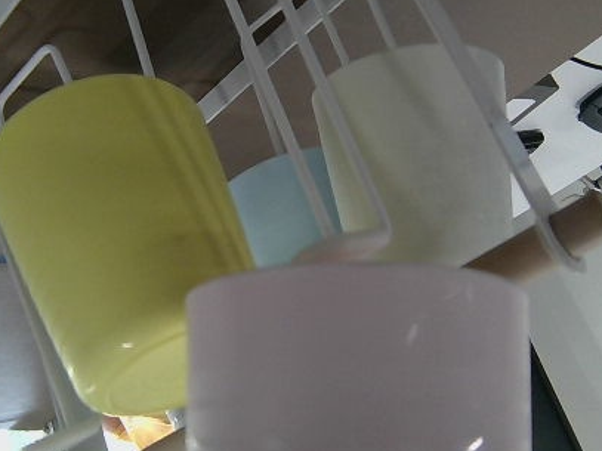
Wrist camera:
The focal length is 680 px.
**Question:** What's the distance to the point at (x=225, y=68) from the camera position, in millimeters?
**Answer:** 348 millimeters.

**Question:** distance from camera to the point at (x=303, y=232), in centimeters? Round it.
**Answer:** 27 centimeters.

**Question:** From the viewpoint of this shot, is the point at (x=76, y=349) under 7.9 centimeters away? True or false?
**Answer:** False.

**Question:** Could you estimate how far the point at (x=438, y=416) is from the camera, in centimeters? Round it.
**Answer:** 11 centimeters.

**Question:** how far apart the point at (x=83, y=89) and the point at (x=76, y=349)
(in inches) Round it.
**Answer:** 3 inches.

